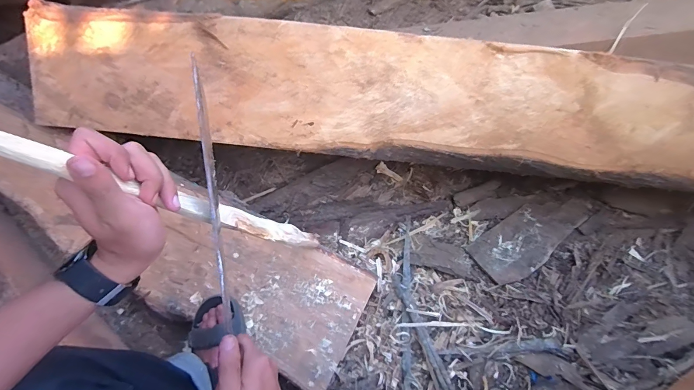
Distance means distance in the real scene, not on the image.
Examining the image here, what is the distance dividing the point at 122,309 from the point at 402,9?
1300 millimetres

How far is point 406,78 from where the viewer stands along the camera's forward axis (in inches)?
29.17

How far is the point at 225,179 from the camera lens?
1081 mm

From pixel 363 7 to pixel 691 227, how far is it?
1246mm

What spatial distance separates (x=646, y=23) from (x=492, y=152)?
0.69m

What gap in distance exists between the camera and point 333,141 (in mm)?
781

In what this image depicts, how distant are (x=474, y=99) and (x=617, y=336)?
67.2 cm

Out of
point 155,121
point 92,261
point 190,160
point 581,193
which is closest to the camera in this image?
point 92,261

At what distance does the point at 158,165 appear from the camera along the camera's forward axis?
0.29 metres

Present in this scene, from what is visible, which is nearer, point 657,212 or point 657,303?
point 657,303

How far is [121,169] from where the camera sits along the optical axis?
25.7 cm

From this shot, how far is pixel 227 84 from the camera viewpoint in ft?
2.50

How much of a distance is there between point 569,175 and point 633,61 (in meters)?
0.27

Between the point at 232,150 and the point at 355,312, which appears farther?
the point at 232,150

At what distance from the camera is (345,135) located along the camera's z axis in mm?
777

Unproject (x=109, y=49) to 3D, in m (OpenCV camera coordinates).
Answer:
(-0.533, -0.328, 0.760)

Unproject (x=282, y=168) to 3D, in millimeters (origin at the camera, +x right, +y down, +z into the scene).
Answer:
(-209, -87, 1090)

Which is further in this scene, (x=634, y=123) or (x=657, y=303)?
(x=657, y=303)

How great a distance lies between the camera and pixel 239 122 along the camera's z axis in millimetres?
776

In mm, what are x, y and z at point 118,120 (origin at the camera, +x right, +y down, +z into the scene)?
(-532, -174, 787)

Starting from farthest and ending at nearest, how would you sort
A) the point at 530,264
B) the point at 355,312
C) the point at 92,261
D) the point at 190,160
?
the point at 190,160 > the point at 530,264 > the point at 355,312 > the point at 92,261

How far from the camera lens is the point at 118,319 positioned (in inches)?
31.13

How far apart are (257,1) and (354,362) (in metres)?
1.20
